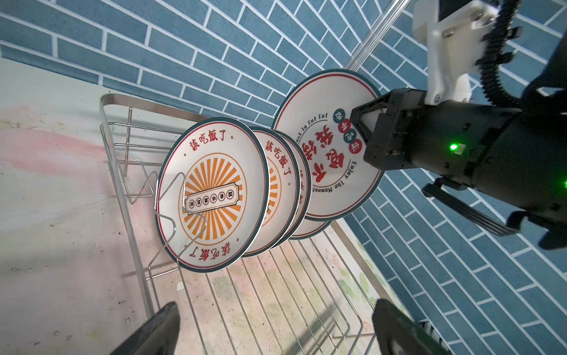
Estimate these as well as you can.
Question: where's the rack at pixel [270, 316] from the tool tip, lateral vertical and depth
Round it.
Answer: 1 cm to the left / 20 cm down / 13 cm forward.

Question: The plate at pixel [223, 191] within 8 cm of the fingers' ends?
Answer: No.

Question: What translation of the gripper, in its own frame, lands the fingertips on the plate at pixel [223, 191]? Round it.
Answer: 6 cm to the left / 2 cm down / 17 cm forward.

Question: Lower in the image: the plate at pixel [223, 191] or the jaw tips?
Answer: The jaw tips.

